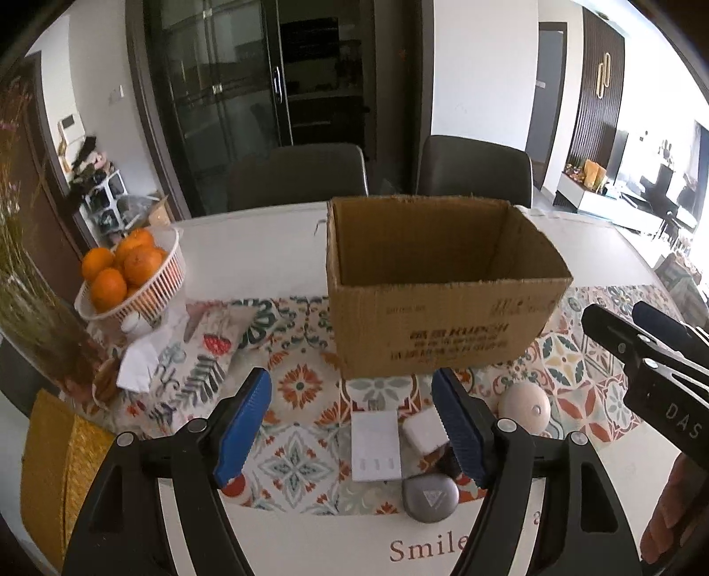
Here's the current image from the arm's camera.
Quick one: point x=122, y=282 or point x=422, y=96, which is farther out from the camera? point x=422, y=96
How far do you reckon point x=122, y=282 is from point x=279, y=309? about 26.4 centimeters
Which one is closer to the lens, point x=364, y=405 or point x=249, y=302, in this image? point x=364, y=405
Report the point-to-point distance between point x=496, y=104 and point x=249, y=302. about 147.4 centimeters
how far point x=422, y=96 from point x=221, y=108 about 103.5 centimeters
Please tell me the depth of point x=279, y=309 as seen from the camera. about 38.2 centimeters
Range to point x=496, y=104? about 97.6 centimeters
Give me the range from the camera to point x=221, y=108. about 106.6 centimeters
